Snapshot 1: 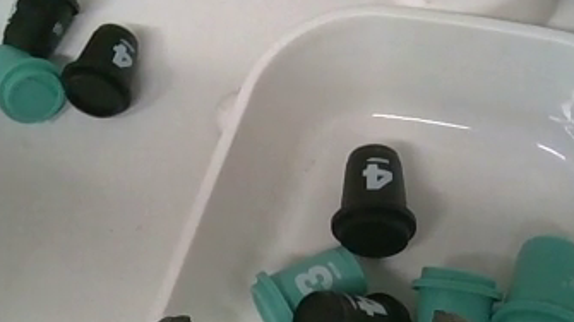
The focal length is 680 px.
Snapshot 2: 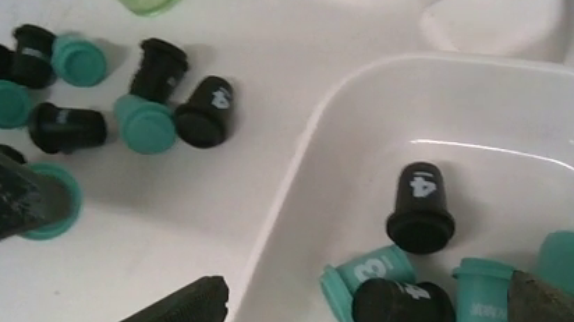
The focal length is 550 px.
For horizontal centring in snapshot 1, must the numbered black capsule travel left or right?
left

